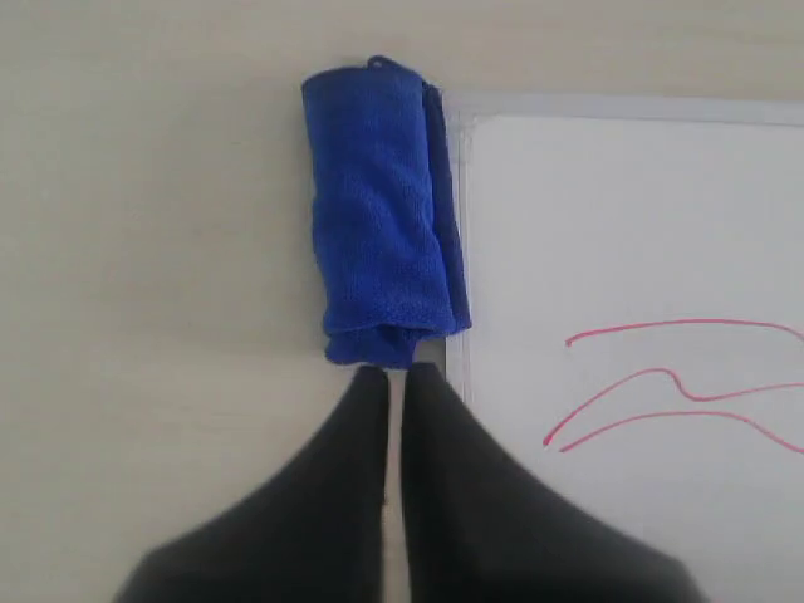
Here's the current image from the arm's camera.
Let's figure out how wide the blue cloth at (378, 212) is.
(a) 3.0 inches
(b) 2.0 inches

(a) 3.0 inches

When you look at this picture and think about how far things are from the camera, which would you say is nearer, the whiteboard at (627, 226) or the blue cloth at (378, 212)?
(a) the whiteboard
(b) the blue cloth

(b) the blue cloth

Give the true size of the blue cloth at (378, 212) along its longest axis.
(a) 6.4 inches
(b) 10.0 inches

(a) 6.4 inches

